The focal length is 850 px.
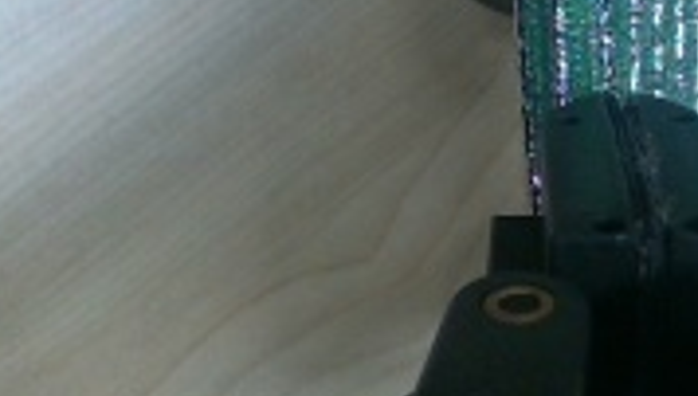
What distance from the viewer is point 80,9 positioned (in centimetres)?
23.0

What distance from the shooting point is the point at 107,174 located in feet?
0.766

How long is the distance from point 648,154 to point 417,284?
0.140m

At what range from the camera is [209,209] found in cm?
23.3

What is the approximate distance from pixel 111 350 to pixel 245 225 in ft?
0.149

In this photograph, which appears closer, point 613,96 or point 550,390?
point 550,390

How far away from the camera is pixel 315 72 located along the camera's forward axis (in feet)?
0.753

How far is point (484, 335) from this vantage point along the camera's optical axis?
0.071m

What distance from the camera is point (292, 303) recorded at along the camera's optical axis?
0.768 feet

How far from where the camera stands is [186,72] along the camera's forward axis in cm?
23.1

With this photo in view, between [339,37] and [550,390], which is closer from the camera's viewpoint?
[550,390]

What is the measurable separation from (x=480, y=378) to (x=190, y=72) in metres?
0.178

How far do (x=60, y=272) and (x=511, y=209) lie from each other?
116mm

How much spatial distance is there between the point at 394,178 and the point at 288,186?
0.027 m

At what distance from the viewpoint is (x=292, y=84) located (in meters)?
0.230

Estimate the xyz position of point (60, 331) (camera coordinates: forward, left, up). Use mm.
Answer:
(237, 70, -33)

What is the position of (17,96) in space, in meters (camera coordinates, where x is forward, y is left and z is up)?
(0.233, 0.080, 0.026)

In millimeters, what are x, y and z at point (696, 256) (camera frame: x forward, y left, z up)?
(77, -33, -6)

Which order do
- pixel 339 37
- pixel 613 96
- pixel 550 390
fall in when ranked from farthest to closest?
pixel 339 37
pixel 613 96
pixel 550 390

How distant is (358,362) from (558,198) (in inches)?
6.04

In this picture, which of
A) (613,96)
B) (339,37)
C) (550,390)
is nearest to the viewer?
(550,390)

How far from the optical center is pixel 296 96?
230 millimetres

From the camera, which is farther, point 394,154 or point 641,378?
point 394,154
